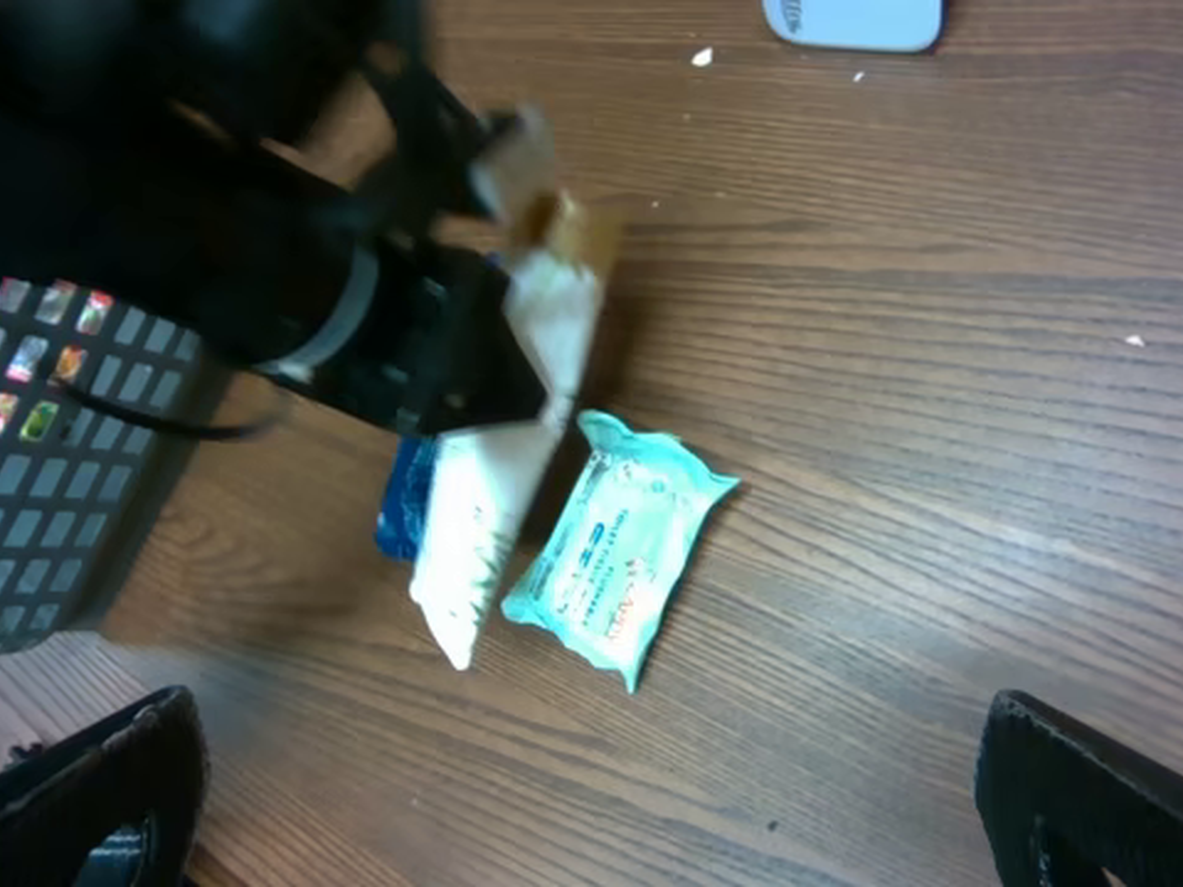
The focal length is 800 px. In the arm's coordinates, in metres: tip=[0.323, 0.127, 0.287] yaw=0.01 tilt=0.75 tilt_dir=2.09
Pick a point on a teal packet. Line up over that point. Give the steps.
Teal packet: at (590, 592)
Where the gripper would land: (862, 641)
Error right in the image ≈ -0.125 m
Error up in the image ≈ 0.022 m
Image right, in the arm's axes = (cos(yaw), sin(yaw)) = (cos(0.01), sin(0.01)) = (1.000, 0.010)
Image up, in the arm's axes = (-sin(yaw), cos(yaw)) = (-0.010, 1.000)
Move = error right × image right + error up × image up = -0.125 × (1.000, 0.010) + 0.022 × (-0.010, 1.000) = (-0.125, 0.021) m
Goal = tip + move = (0.323, 0.127) + (-0.125, 0.021) = (0.198, 0.148) m
Length of the move = √((-0.125)² + 0.021²) = 0.127 m
Lined up before the move (within 0.02 m)? 0.127 ≥ 0.02, so no
